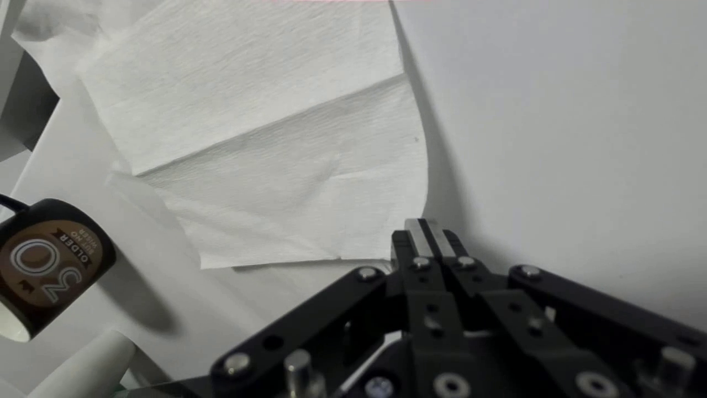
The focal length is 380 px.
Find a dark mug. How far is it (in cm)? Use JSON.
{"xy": [53, 266], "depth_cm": 30.7}
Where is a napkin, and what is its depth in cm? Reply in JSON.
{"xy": [309, 182], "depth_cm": 22.5}
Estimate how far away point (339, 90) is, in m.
0.186
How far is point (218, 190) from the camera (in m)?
0.255
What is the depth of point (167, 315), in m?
0.401
